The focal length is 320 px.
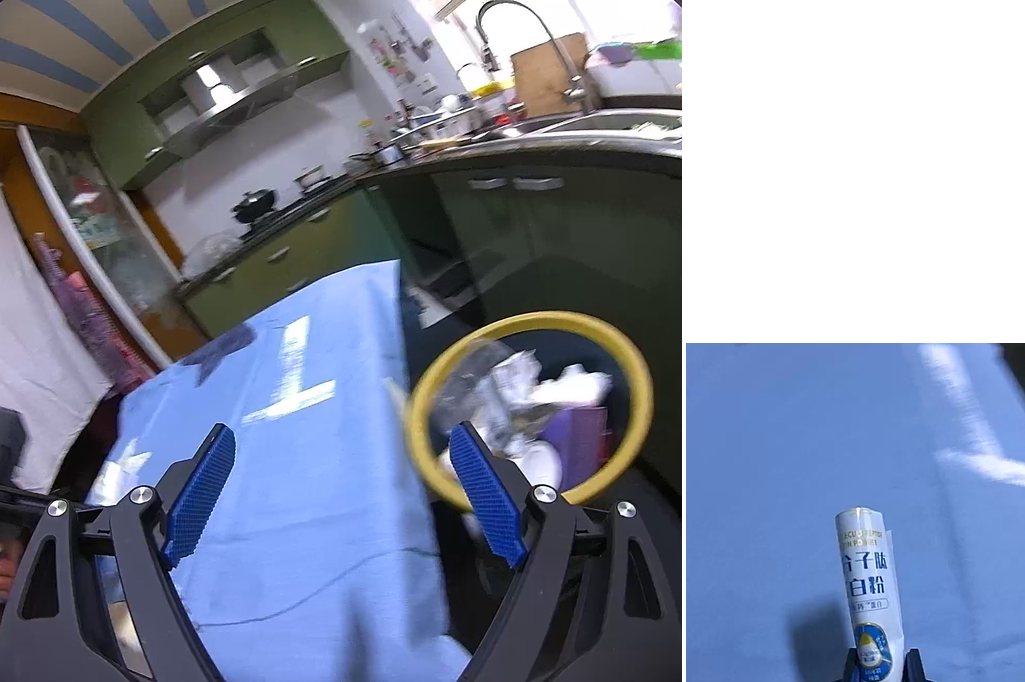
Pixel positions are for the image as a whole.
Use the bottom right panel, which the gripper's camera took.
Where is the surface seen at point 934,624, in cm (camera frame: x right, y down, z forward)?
(5.3, 7.3, 20.0)

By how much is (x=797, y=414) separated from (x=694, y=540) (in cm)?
12.9

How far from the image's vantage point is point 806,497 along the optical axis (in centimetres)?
22.0

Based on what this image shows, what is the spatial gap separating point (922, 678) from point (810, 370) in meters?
0.279

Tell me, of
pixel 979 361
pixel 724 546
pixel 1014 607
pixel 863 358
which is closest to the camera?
pixel 724 546

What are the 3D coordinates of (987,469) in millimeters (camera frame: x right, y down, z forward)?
(124, -45, 289)

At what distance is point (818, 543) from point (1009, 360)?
3.105ft

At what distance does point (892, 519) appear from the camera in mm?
230

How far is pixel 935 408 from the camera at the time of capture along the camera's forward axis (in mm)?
306

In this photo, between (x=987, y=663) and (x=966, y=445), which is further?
(x=966, y=445)

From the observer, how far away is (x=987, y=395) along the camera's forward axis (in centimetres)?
35.3

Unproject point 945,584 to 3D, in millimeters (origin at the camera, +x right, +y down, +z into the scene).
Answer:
(63, 50, 217)

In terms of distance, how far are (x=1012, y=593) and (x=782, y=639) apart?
17.9cm

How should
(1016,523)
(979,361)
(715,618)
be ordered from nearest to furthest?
(715,618) < (1016,523) < (979,361)

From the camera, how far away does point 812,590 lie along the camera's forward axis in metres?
0.190

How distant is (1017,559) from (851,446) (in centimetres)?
16.7

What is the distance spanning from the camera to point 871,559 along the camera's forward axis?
117 mm

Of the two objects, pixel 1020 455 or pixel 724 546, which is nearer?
pixel 724 546

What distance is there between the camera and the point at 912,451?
26.7 cm

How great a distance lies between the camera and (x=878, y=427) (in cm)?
27.0

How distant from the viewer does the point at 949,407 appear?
31.4 centimetres

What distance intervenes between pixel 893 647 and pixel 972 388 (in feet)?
1.108

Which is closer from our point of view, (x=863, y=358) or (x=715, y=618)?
(x=715, y=618)
